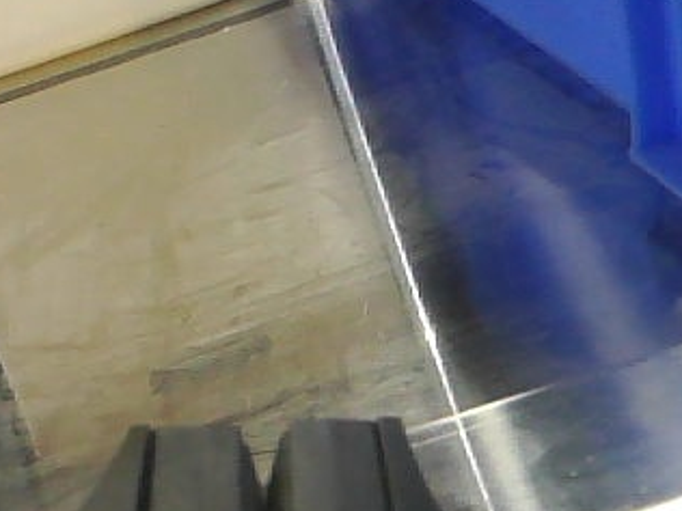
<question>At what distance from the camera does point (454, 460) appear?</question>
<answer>Depth: 7.9 inches.</answer>
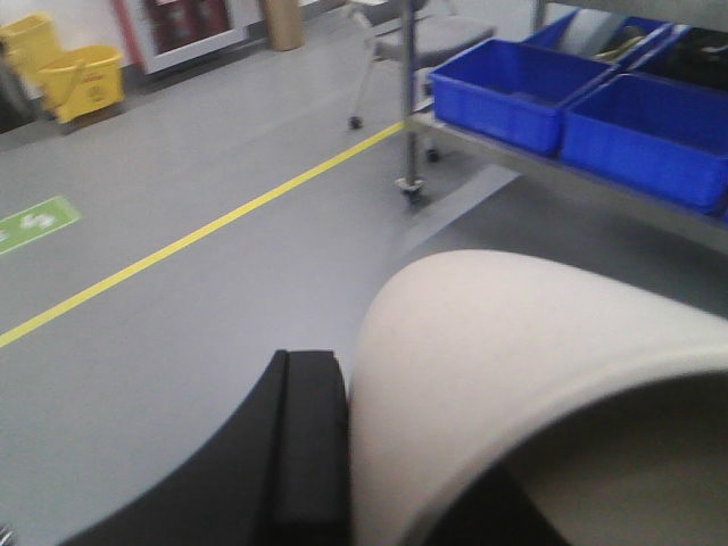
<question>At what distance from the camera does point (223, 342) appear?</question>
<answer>Depth: 65.8 inches.</answer>
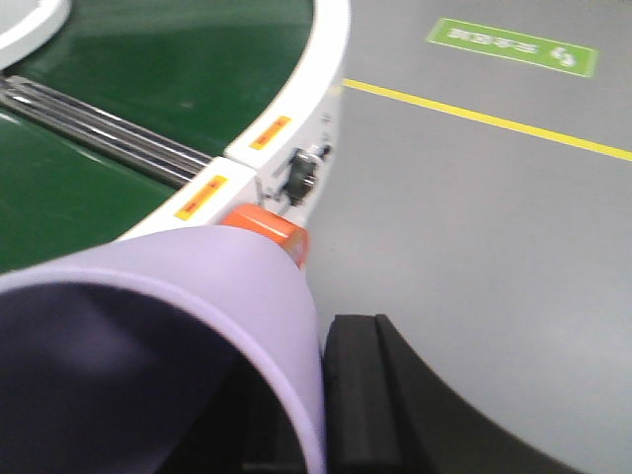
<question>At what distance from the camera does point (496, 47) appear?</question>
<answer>Depth: 95.7 inches.</answer>
